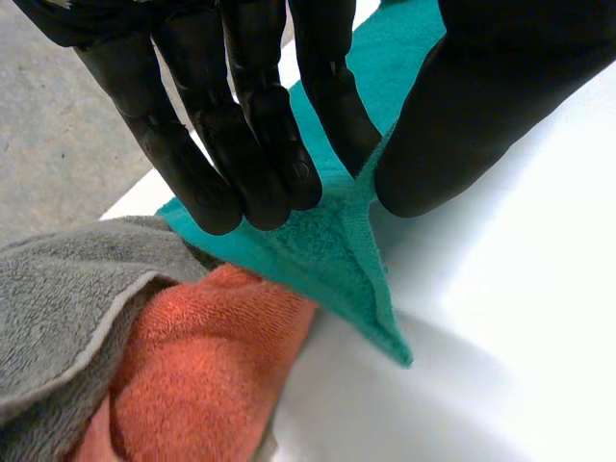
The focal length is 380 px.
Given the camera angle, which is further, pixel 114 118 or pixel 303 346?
pixel 114 118

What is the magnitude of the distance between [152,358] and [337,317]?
9.6 centimetres

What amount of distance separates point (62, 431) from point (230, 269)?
0.108 metres

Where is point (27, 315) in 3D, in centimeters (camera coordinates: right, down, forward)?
(-12.7, 3.7, 16.9)

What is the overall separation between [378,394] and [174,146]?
0.429 ft

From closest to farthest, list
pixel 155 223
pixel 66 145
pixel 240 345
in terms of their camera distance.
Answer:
1. pixel 240 345
2. pixel 155 223
3. pixel 66 145

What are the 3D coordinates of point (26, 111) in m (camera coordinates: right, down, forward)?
(-0.392, -0.171, 0.520)

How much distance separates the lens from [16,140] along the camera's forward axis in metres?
0.521

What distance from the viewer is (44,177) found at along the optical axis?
552 millimetres

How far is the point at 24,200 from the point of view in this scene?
0.543 meters

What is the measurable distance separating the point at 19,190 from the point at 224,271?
1.600 ft

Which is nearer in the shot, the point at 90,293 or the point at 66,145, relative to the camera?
the point at 90,293

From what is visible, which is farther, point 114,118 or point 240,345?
point 114,118

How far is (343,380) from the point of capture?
17.6cm

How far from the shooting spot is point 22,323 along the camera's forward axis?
0.166 metres

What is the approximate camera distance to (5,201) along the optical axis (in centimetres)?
53.0

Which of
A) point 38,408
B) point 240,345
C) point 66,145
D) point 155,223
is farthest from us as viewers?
point 66,145

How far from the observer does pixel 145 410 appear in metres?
0.158

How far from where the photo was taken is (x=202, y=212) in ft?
0.376

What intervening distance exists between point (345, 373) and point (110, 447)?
0.102 m

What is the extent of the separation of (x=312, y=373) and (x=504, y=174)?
0.501 feet

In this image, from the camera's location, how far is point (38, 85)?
1.709ft

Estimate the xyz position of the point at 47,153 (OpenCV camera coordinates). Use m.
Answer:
(-0.381, -0.118, 0.546)
